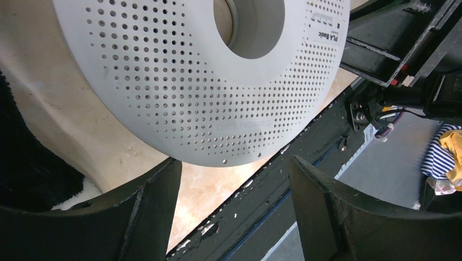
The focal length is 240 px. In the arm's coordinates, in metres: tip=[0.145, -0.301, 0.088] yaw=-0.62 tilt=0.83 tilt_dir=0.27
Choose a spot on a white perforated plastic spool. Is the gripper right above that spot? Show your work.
White perforated plastic spool: pixel (217, 101)
Going straight down, the gripper lands at: (224, 155)
Gap right in the picture ≈ -0.005 m
Gap up in the picture ≈ 0.036 m
Picture right, in the arm's axes = (cos(yaw), sin(yaw)) = (cos(-0.62), sin(-0.62)) = (0.814, -0.581)
Picture up, in the arm's axes = (-sin(yaw), cos(yaw)) = (0.581, 0.814)
Move = gap right × picture right + gap up × picture up = -0.005 × (0.814, -0.581) + 0.036 × (0.581, 0.814) = (0.017, 0.032) m
Goal = tip + move = (0.145, -0.301) + (0.017, 0.032) = (0.162, -0.269) m
Distance to move = √(0.017² + 0.032²) = 0.036 m
Lined up (within 0.02 m)? 0.036 ≥ 0.02, so no
